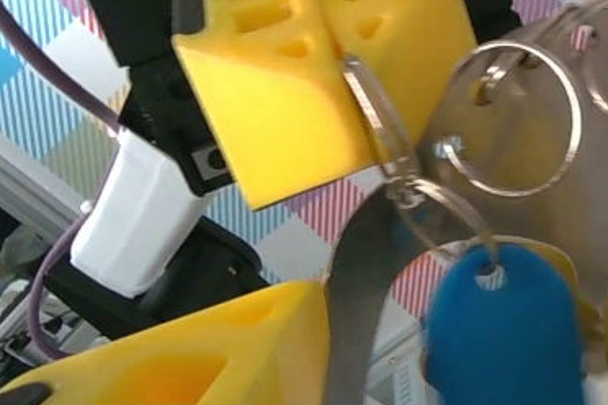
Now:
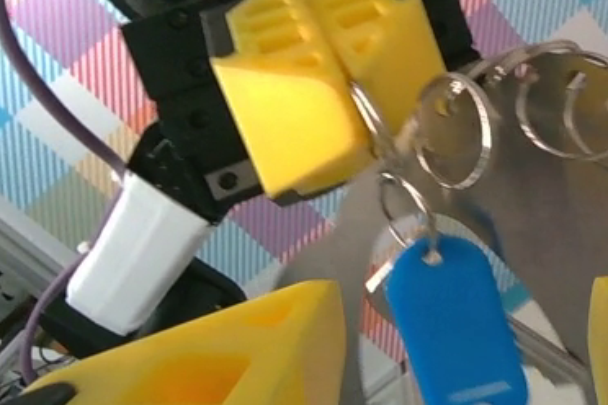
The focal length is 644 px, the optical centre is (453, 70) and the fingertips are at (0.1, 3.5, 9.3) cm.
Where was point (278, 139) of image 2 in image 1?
[259, 148]
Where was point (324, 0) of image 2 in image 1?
out of view
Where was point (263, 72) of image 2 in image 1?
[238, 62]
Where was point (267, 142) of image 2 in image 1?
[245, 150]
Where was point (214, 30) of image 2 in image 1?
out of view
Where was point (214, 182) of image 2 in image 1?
[203, 160]
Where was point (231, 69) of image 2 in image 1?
[198, 53]
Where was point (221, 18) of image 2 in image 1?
out of view
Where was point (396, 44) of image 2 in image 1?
[414, 23]
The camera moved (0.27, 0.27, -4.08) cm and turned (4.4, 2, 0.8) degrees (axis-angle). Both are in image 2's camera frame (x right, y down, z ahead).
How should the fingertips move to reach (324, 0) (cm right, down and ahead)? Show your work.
In image 1: out of view, so can't triangulate
Depth by eye ≈ 16.7 cm
Right of the camera = (x − centre x) × depth / focal length = (324 − 453) × 16.7 / 644 = -3.3 cm
Down from the camera = (y − centre y) × depth / focal length = (0 − 70) × 16.7 / 644 = -1.8 cm
From the fingertips = (right, down, depth) − fingertips = (-3.3, -1.8, 16.7) − (0.1, 3.5, 9.3) = (-3.4, -5.3, 7.4) cm
Is that point where the fingertips would close? no
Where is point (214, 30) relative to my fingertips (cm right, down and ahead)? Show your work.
In image 1: out of view, so can't triangulate
Depth by eye ≈ 16.1 cm
Right of the camera = (x − centre x) × depth / focal length = (214 − 453) × 16.1 / 644 = -6.0 cm
Down from the camera = (y − centre y) × depth / focal length = (30 − 70) × 16.1 / 644 = -1.0 cm
From the fingertips = (right, down, depth) − fingertips = (-6.0, -1.0, 16.1) − (0.1, 3.5, 9.3) = (-6.1, -4.5, 6.8) cm
Is that point where the fingertips would close? no
